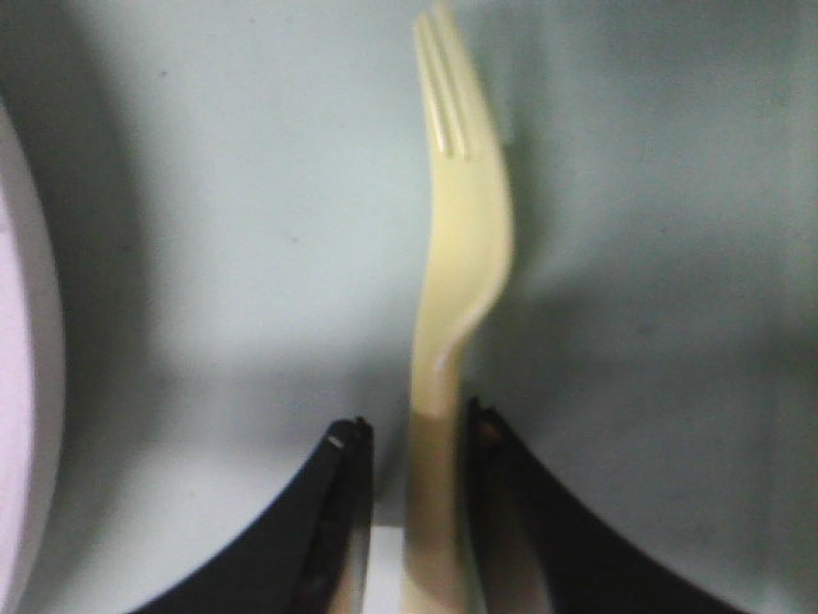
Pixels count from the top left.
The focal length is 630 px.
1. How far is the plate at [30, 303] in front of your fingers, counting only the gripper's forward direction in m? Answer in a sentence.
Looking down the gripper's axis, the fingertips are behind the plate at [30, 303] by 0.010 meters.
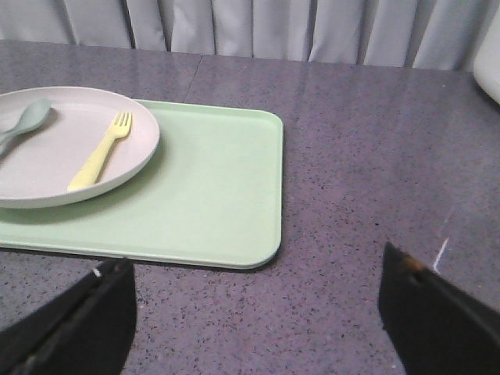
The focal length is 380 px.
2. How far is the fork in front of your fingers, counting only the gripper's forward direction in m? Answer in a sentence.
Looking down the gripper's axis, the fingertips are behind the fork by 0.374 meters.
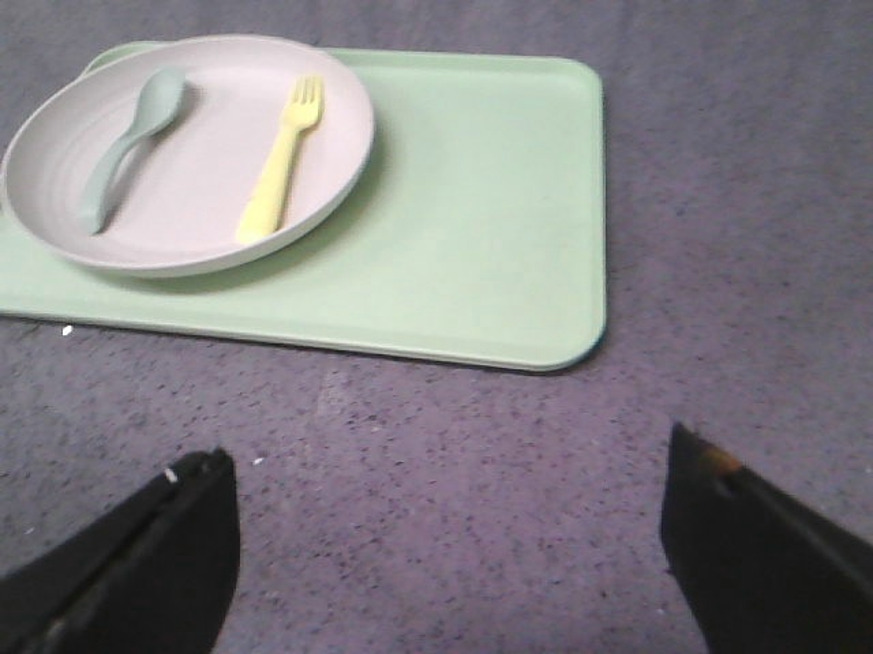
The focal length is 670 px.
3. How far is the pale-green spoon in front of your fingers, counting only the gripper's forward direction in m? Answer in a sentence.
Looking down the gripper's axis, the fingertips are behind the pale-green spoon by 0.389 meters.
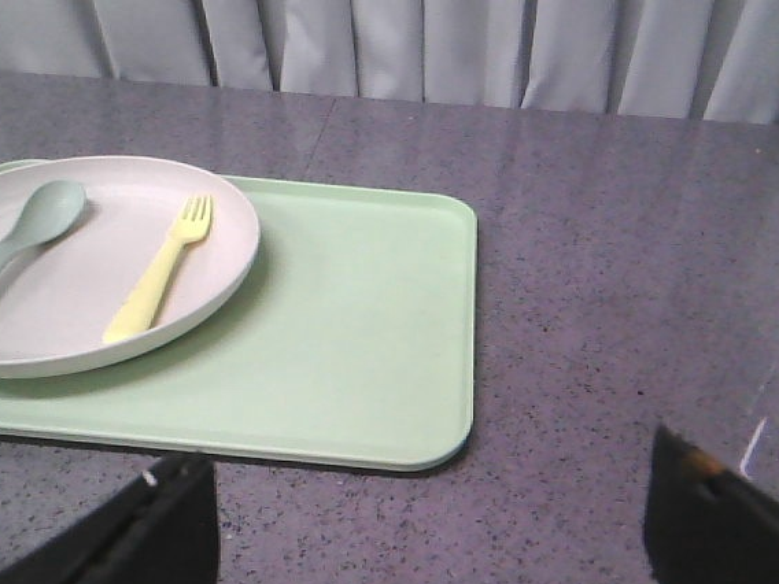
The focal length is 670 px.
4. How far is the plate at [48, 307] in front of your fingers, counting only the gripper's forward direction in m? Answer in a sentence.
Looking down the gripper's axis, the fingertips are behind the plate by 0.286 meters.
